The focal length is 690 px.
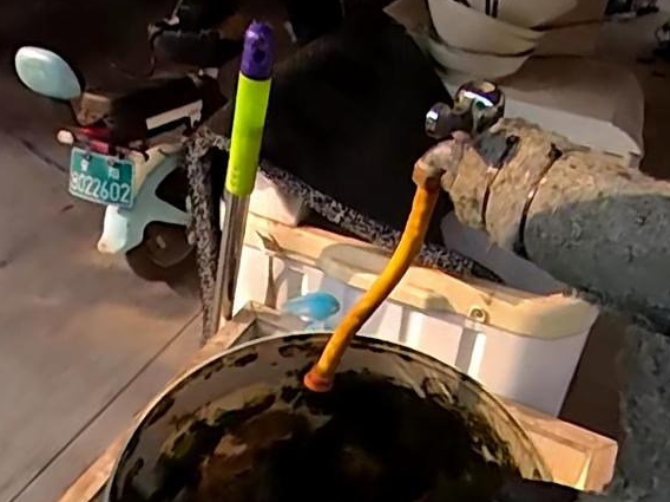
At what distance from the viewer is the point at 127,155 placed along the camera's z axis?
5.317ft

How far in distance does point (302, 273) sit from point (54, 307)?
4.179 ft

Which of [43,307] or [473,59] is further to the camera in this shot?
[43,307]

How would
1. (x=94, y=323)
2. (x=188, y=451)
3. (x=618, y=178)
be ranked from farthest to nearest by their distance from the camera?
(x=94, y=323) > (x=188, y=451) > (x=618, y=178)

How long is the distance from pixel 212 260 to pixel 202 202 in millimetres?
74

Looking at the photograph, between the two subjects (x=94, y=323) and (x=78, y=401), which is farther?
(x=94, y=323)

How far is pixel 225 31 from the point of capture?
1.679m

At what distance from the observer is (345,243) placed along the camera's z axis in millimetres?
779

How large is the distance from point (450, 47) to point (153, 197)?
3.280 feet

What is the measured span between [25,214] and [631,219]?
2184mm

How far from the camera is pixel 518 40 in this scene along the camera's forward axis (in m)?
0.992

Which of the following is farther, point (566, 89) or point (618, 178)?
point (566, 89)

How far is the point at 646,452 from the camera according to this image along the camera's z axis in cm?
26.5

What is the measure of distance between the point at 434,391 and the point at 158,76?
1344 mm

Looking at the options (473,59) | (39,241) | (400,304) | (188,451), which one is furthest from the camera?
(39,241)

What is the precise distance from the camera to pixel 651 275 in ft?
0.981

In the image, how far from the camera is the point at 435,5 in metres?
1.023

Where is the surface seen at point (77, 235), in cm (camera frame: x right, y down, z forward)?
(-76.3, -4.6, 208.8)

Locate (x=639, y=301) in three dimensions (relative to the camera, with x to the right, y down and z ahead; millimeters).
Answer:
(137, 23, 307)

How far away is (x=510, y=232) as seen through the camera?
36.8cm

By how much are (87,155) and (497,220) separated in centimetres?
145.9

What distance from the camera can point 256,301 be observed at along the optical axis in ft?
2.848

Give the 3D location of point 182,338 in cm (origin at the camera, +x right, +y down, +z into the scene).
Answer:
(-39.7, 22.7, 183.0)
